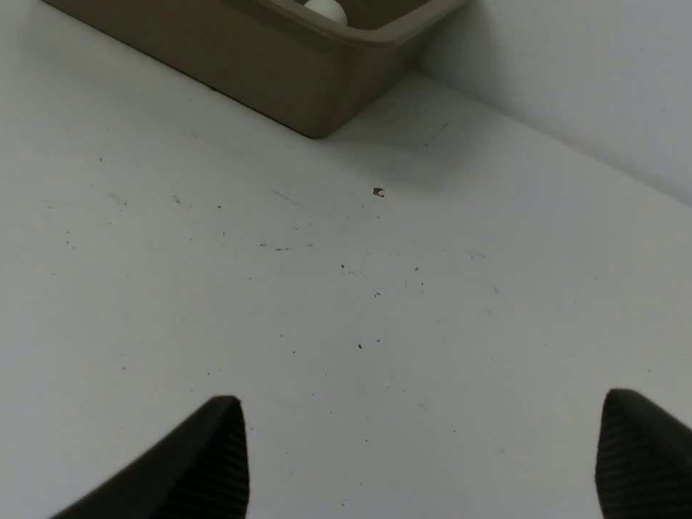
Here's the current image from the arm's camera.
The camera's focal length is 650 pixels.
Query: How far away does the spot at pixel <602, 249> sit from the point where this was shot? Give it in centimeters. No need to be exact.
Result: From where the picture was taken, the spot at pixel <602, 249> is about 45 cm away.
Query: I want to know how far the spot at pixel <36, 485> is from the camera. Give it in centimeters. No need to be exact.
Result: Relative to the camera, the spot at pixel <36, 485> sits at a depth of 23 cm.
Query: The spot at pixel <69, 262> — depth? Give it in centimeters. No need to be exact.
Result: The spot at pixel <69, 262> appears at a camera distance of 32 cm.
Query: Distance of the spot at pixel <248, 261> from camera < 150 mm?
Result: No.
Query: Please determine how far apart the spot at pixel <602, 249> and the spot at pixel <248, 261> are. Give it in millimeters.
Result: The spot at pixel <602, 249> and the spot at pixel <248, 261> are 253 mm apart.
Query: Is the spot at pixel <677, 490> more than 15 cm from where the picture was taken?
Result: No.
